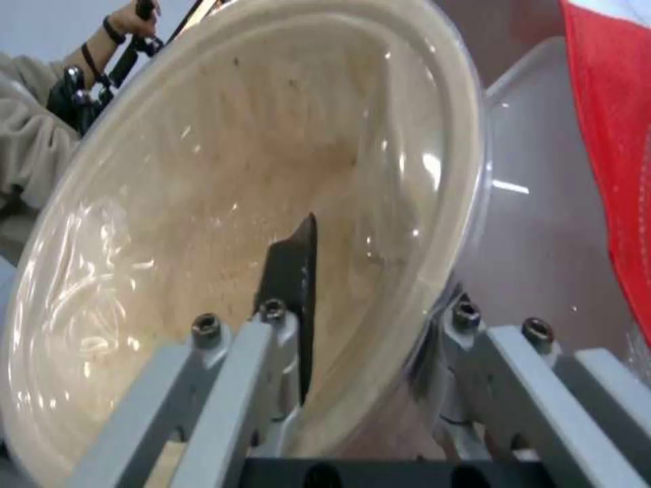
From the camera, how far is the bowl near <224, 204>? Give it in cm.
20 cm.
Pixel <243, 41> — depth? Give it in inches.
7 in.
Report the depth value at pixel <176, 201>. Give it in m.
0.20 m.
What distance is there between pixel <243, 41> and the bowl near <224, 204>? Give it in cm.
7 cm.
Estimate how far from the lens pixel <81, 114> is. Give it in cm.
82 cm.
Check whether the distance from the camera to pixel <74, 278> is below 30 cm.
Yes.
